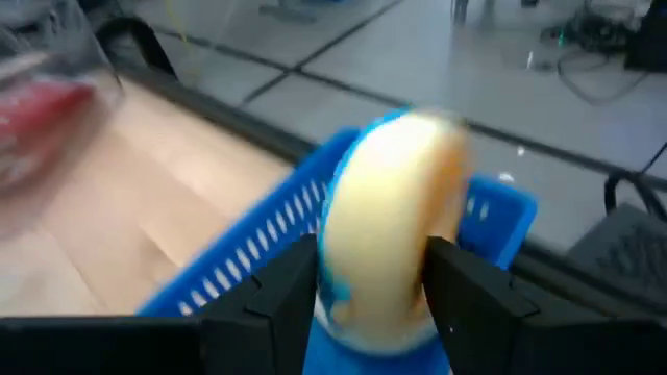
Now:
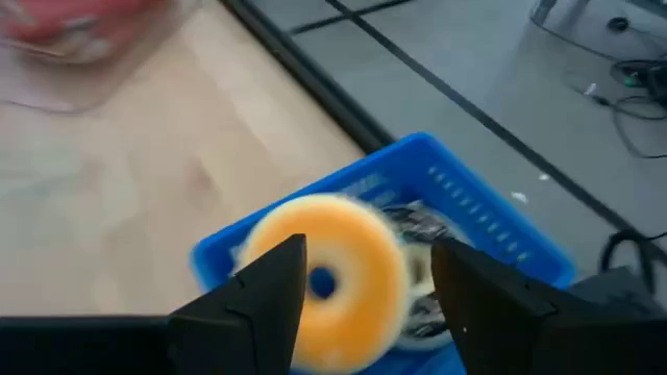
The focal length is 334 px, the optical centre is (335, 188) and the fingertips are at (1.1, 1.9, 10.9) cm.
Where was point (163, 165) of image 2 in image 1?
[109, 253]
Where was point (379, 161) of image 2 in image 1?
[314, 168]
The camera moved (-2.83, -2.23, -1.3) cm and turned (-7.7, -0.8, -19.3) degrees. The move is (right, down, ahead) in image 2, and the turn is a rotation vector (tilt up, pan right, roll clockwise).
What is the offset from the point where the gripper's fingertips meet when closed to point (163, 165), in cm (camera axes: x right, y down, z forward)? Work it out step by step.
Match in image 1: (109, 253)
Lens distortion: small
Without the rotation = (109, 253) rotated by (7.7, 0.8, 19.3) degrees = (115, 132)
Disparity in x = 115 − 163 = -48 px
Pixels from centre = 115 − 335 = -220 px
Depth = (focal length × move right − pixels from centre × move ahead) ÷ disparity = (334 × (-2.83) − (-220) × (-1.3)) ÷ (-48) = (-945.22 − 286) ÷ (-48) = -1231.22 ÷ (-48) = 25.7 cm
Right of the camera = (x − centre x) × depth ÷ focal length = (163 − 335) × 25.7 ÷ 334 = -13.2 cm
Down from the camera = (y − centre y) × depth ÷ focal length = (165 − 188) × 25.7 ÷ 334 = -1.8 cm
From the fingertips = (right, down, depth) − fingertips = (-13.2, -1.8, 25.7) − (1.1, 1.9, 10.9) = (-14.3, -3.7, 14.8) cm
Between the fingers? no
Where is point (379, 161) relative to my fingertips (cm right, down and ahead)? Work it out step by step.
Match in image 1: (314, 168)
Lens distortion: small
Without the rotation = (314, 168) rotated by (7.7, 0.8, 19.3) degrees = (334, 118)
Disparity in x = 334 − 379 = -45 px
Pixels from centre = 334 − 335 = -1 px
Depth = (focal length × move right − pixels from centre × move ahead) ÷ disparity = (334 × (-2.83) − (-1) × (-1.3)) ÷ (-45) = (-945.22 − 1.3) ÷ (-45) = -946.52 ÷ (-45) = 21.0 cm
Right of the camera = (x − centre x) × depth ÷ focal length = (379 − 335) × 21.0 ÷ 334 = 2.8 cm
Down from the camera = (y − centre y) × depth ÷ focal length = (161 − 188) × 21.0 ÷ 334 = -1.7 cm
From the fingertips = (right, down, depth) − fingertips = (2.8, -1.7, 21.0) − (1.1, 1.9, 10.9) = (1.7, -3.6, 10.1) cm
Between the fingers? no
